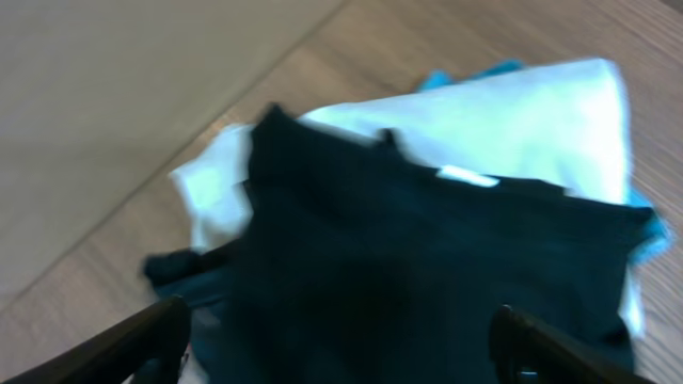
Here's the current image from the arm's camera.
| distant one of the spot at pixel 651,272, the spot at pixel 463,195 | The spot at pixel 651,272. |
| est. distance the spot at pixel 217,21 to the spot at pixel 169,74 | 3 inches. |
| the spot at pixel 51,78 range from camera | 13 inches. |
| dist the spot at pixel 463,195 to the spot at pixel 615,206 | 3 inches. |
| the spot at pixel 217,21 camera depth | 13 inches. |
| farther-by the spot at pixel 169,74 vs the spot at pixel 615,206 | 5 inches. |
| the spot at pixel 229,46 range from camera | 13 inches. |
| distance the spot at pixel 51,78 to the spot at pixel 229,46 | 7 inches. |
